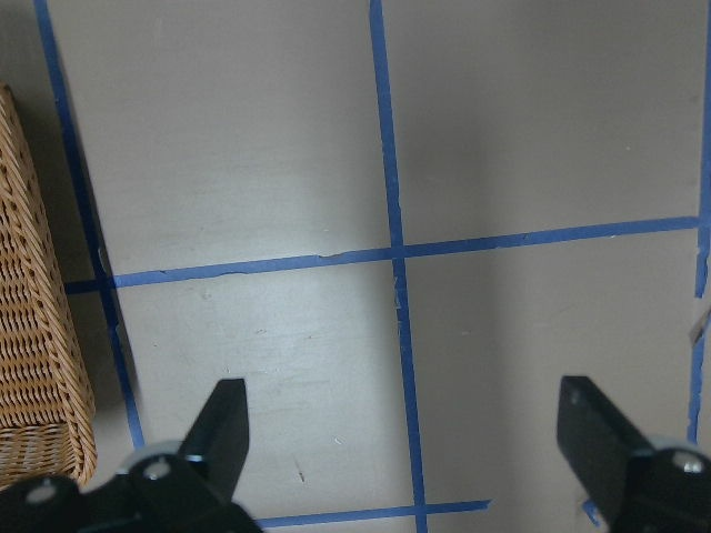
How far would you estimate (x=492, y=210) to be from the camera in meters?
0.40

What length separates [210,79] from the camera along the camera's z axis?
0.38 meters

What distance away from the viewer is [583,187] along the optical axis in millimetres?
396

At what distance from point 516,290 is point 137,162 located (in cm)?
31.2

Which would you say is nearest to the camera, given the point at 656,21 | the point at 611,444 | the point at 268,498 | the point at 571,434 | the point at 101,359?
the point at 611,444

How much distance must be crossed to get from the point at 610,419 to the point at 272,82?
338 millimetres

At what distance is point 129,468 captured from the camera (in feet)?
0.32

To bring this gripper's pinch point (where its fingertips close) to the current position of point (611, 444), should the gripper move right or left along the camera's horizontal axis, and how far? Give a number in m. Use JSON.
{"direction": "right", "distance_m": 0.042}

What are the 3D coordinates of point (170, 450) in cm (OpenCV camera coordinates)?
(-4.1, 4.0, 11.1)

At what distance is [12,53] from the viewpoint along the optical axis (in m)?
0.38

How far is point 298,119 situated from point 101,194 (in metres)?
0.17

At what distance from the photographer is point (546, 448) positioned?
44.7 cm

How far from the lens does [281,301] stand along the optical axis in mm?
422

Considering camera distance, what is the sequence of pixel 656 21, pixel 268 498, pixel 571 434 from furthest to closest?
pixel 268 498 → pixel 656 21 → pixel 571 434

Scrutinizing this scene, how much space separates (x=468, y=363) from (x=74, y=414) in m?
0.31

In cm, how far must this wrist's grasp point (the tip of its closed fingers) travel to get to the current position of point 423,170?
26.3

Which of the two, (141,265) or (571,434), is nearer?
(571,434)

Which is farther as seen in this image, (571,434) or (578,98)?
(578,98)

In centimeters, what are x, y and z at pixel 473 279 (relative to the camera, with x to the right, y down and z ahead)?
(8.7, 1.2, 41.5)

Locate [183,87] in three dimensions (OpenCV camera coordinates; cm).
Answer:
(-13.4, -13.2, 38.5)

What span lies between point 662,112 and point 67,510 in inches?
16.84

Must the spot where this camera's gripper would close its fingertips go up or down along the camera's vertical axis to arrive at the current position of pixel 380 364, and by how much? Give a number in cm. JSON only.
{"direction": "down", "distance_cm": 4.5}

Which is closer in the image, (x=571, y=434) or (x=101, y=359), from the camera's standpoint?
(x=571, y=434)

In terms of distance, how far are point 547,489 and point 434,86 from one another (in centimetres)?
35.4

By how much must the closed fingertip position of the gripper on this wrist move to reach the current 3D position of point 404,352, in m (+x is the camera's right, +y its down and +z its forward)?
(0.022, 0.034, 0.271)

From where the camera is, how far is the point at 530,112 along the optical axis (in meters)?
0.39

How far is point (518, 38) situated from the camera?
37.3 cm
